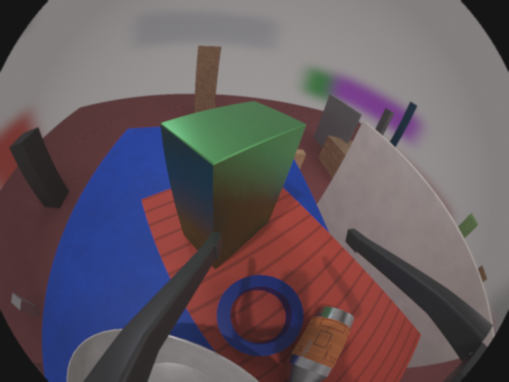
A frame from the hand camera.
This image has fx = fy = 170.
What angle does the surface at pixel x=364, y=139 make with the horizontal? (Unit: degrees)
90°.

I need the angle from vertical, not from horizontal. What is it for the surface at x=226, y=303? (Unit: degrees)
90°.

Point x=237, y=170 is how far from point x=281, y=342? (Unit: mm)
198 millimeters.

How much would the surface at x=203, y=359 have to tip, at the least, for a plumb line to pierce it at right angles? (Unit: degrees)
51°.

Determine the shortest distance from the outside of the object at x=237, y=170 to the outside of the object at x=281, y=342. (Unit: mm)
35 millimeters.

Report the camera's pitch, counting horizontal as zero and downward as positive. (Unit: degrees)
44°.

